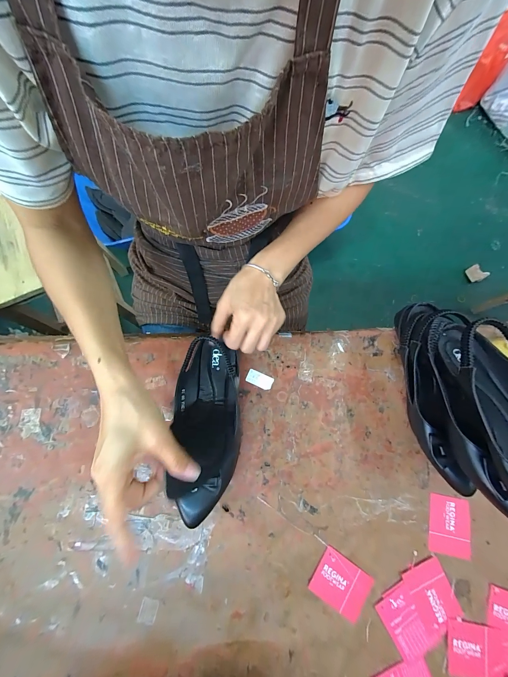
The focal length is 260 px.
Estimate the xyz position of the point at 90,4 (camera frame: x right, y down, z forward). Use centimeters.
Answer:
(-9.1, -18.6, 14.2)

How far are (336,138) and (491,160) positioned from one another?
195.6 cm

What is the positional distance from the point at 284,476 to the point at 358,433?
12.5cm

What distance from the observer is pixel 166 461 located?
0.24 meters

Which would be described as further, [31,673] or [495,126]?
[495,126]

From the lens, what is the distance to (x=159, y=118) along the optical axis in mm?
201

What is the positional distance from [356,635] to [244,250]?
53.3 cm

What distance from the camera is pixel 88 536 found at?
1.097 feet

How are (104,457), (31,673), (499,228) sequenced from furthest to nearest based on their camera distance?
(499,228)
(31,673)
(104,457)

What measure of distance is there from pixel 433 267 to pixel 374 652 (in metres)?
1.45

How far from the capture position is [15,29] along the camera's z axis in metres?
0.15

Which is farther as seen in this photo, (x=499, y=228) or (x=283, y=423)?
(x=499, y=228)

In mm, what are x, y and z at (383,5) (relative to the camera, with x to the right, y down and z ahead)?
(81, -207, 159)

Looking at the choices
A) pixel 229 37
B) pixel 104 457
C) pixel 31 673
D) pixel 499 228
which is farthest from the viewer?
pixel 499 228

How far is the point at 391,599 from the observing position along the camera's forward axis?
12.99 inches

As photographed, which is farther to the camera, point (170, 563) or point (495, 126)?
point (495, 126)

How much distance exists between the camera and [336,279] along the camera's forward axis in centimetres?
119.3

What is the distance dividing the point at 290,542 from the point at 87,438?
0.32 metres

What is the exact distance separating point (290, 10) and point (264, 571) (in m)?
0.53

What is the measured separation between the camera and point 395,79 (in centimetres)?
19.2

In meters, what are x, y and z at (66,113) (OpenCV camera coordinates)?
(-0.137, -0.165, 0.187)

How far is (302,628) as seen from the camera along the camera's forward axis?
0.32m

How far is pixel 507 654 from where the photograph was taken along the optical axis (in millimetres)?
319
